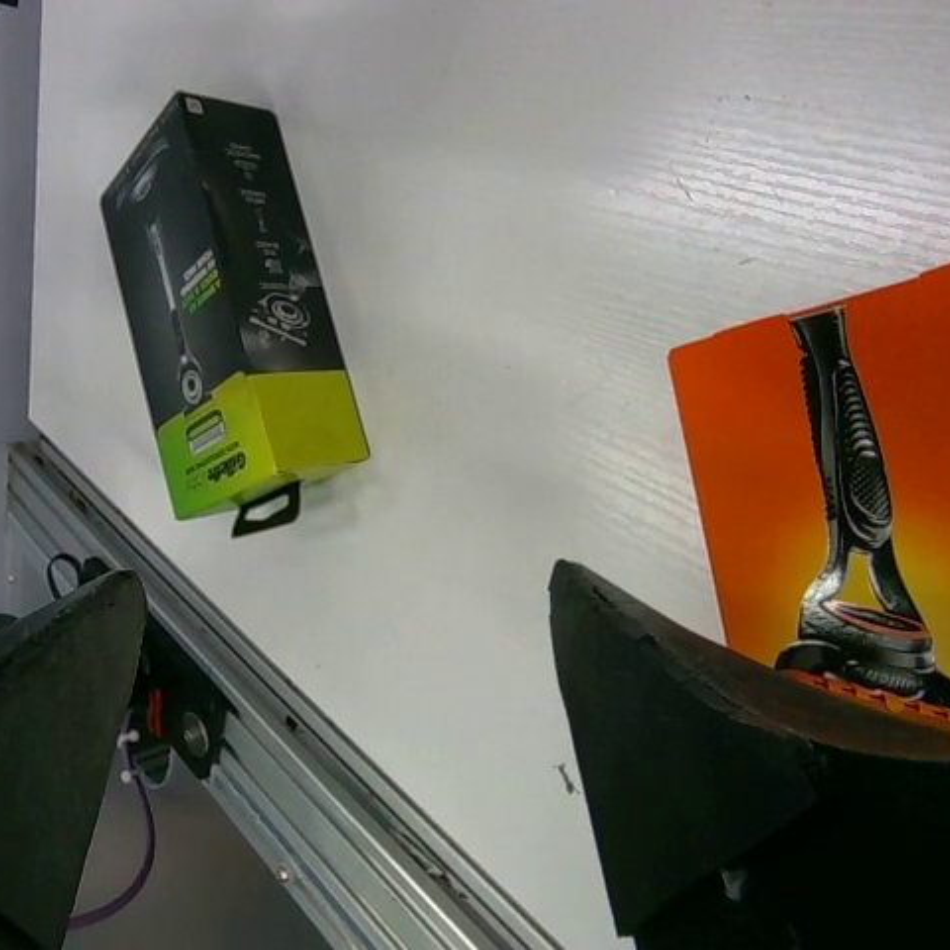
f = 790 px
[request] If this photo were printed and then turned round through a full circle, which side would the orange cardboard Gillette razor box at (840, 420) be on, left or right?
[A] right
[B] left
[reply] A
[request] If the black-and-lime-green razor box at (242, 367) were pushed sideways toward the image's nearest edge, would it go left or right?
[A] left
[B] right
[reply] A
